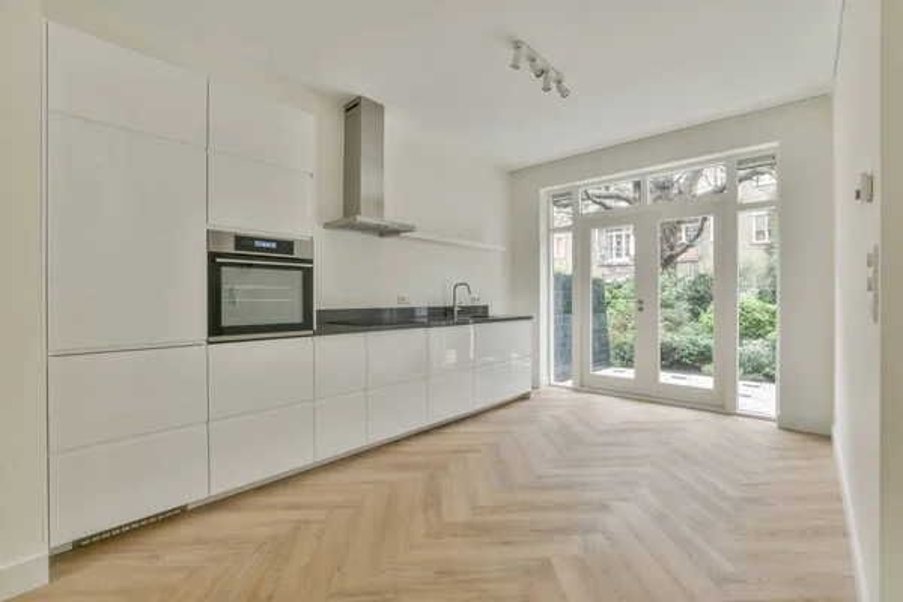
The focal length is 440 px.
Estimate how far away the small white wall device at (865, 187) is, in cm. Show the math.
Edge pixels: (865, 172), (864, 202)
True size ≈ 9.9 cm
Apparent size = √((865 - 864)² + (202 - 172)²) = 30 px
Depth = focal length · true size / apparent size = 440 · 9.9 / 30 = 145.2 cm
